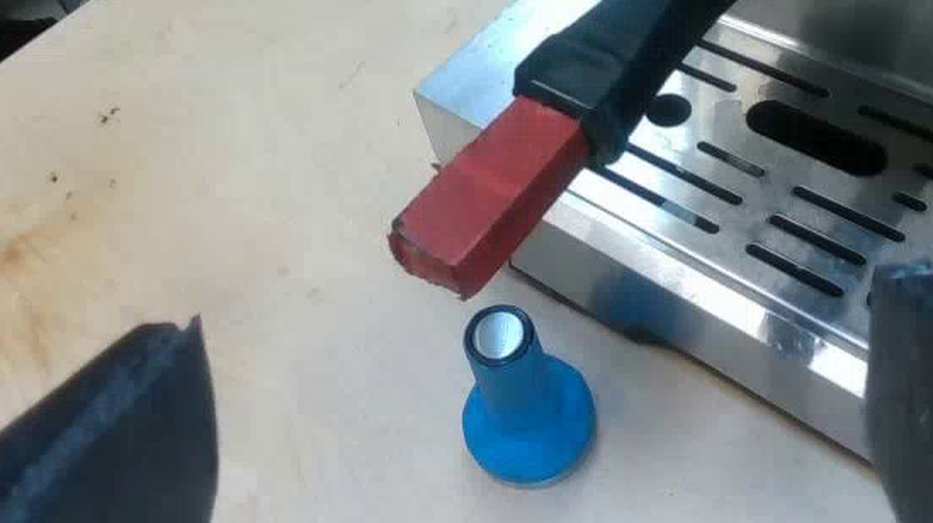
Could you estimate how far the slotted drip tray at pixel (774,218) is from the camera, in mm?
378 millimeters.
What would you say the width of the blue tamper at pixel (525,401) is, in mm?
47 millimeters.
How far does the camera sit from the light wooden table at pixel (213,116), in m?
0.554 meters.
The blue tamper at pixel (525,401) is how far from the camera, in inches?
14.2 inches.
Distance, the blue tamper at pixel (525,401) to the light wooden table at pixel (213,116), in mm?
274 millimeters.
